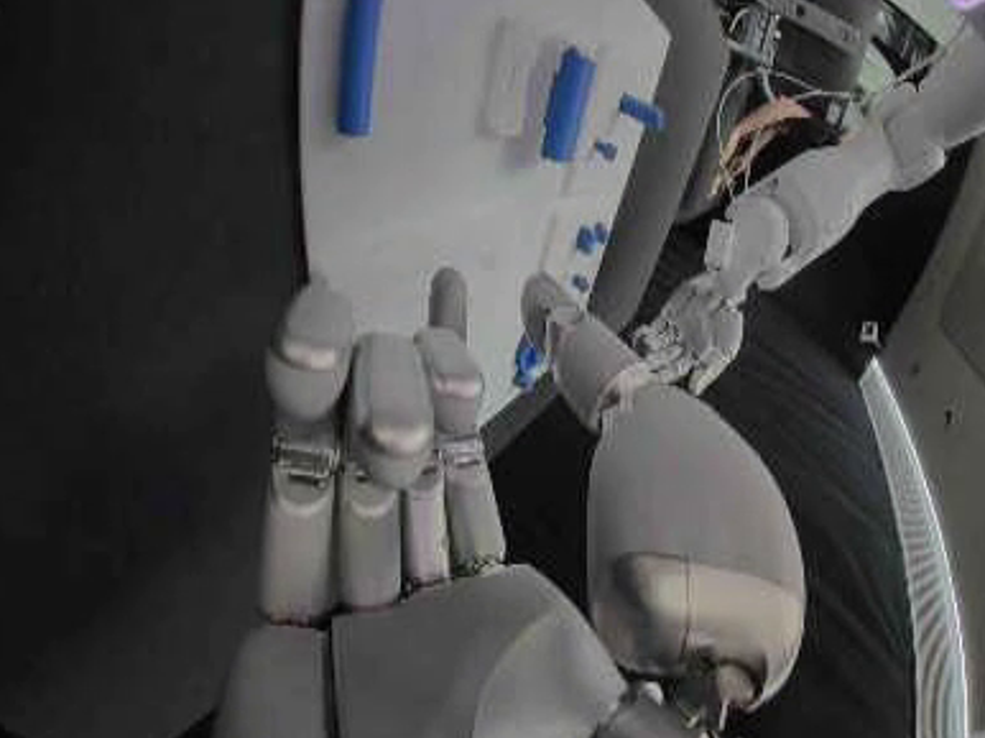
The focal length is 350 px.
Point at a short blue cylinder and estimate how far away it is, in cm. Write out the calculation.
Location: (572, 85)
Edge pixels: (553, 160), (580, 51)
Size in the image = sqrt((580 - 553)**2 + (160 - 51)**2) = 112 px
True size ~ 5.9 cm
Distance = focal length * true size / size in the image = 350 * 5.9 / 112 = 18.4 cm
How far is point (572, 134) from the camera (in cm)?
20.2
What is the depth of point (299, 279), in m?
0.148
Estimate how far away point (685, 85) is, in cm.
40.0
